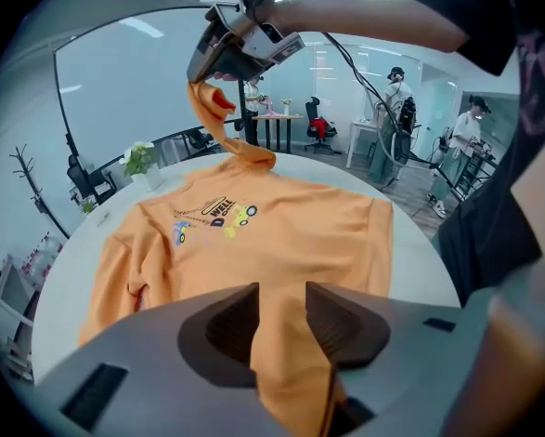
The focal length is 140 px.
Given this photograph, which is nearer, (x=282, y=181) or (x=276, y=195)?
(x=276, y=195)

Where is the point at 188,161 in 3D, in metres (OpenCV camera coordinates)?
(-0.363, -0.244, 0.532)

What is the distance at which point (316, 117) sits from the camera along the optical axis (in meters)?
2.471

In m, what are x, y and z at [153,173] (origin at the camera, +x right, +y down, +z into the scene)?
(-0.361, -0.133, 0.342)

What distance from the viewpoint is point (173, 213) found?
235 millimetres

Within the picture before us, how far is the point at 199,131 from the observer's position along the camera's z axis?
246.8cm

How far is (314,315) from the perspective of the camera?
3.50 inches

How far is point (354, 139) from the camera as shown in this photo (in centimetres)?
182.6

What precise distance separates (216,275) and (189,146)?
357.9 cm

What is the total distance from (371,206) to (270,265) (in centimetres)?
19.2

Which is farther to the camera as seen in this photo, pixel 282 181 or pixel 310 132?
pixel 310 132

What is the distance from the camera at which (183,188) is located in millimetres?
306

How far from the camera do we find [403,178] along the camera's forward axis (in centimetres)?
185.8

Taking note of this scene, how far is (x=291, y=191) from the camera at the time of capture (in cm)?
26.6

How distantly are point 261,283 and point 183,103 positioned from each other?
1110 mm

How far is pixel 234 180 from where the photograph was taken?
1.014 ft

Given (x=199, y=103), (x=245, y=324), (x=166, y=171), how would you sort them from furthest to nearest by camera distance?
(x=166, y=171) > (x=199, y=103) > (x=245, y=324)

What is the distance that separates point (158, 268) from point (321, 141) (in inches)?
138.17

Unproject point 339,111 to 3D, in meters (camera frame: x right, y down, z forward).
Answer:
(1.415, -2.315, 2.359)

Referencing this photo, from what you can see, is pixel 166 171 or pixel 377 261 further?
pixel 166 171

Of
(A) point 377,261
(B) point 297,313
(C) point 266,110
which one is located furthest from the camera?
(C) point 266,110

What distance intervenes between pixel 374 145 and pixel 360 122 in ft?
2.210

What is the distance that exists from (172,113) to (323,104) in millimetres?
3070
